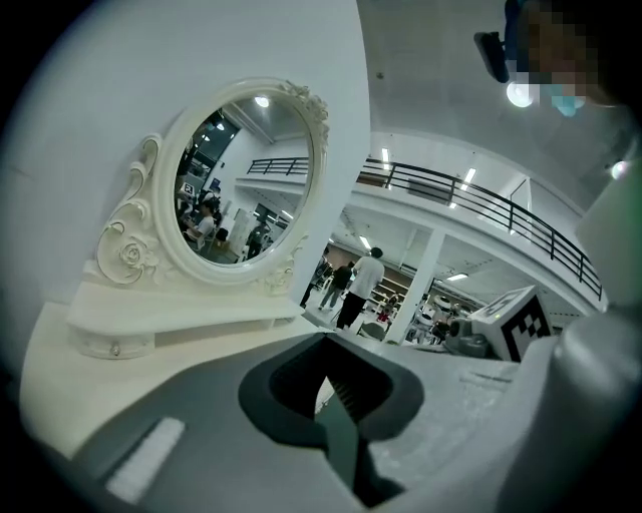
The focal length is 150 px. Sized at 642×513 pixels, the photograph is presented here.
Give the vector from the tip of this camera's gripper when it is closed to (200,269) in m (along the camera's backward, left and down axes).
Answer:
(-0.222, 0.331, -0.022)

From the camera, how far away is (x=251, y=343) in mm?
420

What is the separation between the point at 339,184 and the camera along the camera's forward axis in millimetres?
826

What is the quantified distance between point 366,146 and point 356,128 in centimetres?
25.4

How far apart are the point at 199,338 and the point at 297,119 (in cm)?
74.9

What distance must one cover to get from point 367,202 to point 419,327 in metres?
2.388

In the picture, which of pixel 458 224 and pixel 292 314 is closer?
pixel 292 314

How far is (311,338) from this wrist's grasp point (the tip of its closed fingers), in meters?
0.021

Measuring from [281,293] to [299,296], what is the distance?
0.285m

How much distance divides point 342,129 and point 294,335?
97.0 centimetres

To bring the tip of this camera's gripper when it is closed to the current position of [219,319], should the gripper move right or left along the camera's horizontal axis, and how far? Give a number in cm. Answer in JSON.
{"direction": "left", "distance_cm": 27.3}

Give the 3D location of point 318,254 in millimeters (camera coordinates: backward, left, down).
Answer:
(-964, 32, -13)

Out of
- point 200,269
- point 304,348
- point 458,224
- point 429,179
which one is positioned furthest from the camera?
point 429,179

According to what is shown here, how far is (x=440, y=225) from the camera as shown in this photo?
6.934 ft

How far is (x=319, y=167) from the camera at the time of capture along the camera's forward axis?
0.561m

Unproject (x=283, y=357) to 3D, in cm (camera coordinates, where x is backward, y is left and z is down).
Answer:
(-6.7, 2.0, 5.0)

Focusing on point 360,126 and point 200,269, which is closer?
point 200,269

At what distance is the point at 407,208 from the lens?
240.5 cm

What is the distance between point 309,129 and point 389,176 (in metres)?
3.019

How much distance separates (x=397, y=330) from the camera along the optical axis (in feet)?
6.944

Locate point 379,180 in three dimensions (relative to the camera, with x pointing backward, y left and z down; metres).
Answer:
(-2.886, -1.183, -1.610)

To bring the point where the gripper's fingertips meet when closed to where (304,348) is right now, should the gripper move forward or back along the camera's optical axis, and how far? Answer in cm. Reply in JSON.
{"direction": "back", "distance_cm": 2.9}

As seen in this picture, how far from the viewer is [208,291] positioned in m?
0.381

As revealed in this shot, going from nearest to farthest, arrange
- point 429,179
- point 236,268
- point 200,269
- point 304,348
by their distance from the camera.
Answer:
point 304,348
point 200,269
point 236,268
point 429,179

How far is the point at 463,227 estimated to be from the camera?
1.931 m

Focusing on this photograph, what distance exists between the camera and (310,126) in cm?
44.5

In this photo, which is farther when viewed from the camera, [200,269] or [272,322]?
[272,322]
